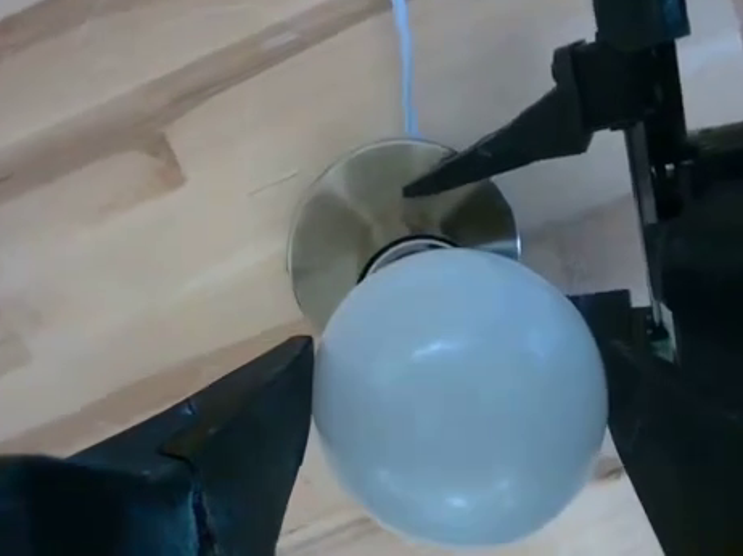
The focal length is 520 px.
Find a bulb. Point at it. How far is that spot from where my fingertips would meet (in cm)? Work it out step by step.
Where the fingertips would meet: at (442, 363), depth ≈ 11.0 cm
Bulb: at (462, 388), depth ≈ 9.0 cm
Ahead = object depth - fingertip depth = 9.0 - 11.0 = -2.0 cm
Right of the fingertips ≈ 0.2 cm
Down from the fingertips ≈ 0.1 cm
Straight-line distance = √(ahead² + right² + down²) = √((-2.0)² + 0.2² + 0.1²) = 2.0 cm
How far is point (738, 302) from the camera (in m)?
0.111
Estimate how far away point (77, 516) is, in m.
0.042
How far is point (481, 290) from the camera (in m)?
0.096
